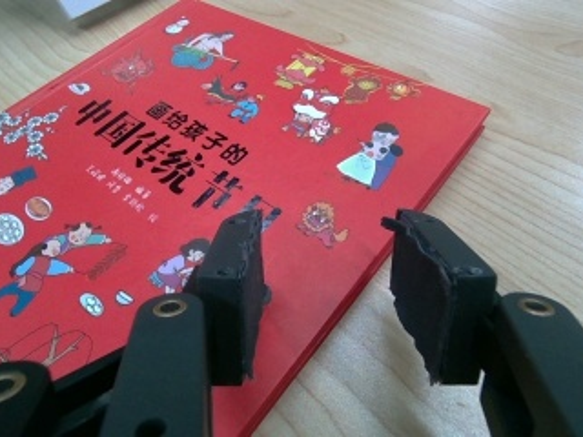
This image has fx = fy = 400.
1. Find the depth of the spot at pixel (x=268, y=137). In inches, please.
The camera is 6.0in from the spot at pixel (x=268, y=137).
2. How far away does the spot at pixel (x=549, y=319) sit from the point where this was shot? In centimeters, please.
Close to 6.1cm.
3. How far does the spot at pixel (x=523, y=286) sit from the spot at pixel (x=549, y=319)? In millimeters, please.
Straight line: 66mm.
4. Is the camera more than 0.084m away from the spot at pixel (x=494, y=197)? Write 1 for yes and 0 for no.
1
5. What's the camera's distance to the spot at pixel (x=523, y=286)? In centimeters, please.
I'd estimate 12.0cm.
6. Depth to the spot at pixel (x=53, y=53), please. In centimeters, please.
The depth is 22.5cm.
